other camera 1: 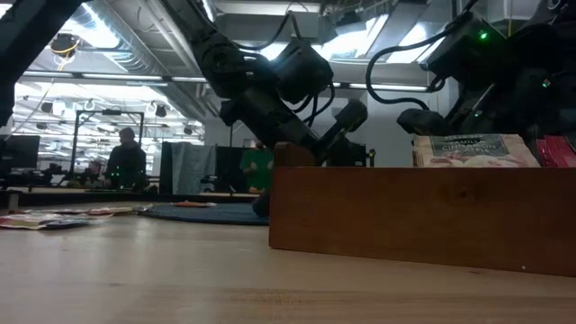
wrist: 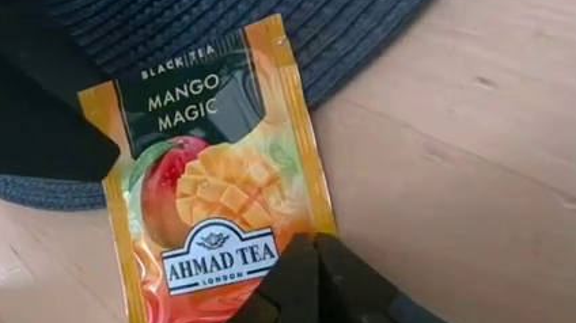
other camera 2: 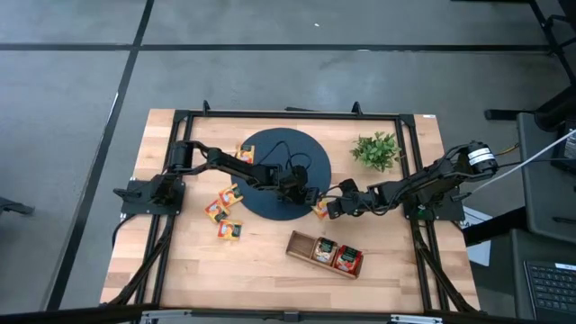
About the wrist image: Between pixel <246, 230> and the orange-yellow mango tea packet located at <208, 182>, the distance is 17 mm.
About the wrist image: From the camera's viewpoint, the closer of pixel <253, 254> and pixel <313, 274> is pixel <313, 274>.
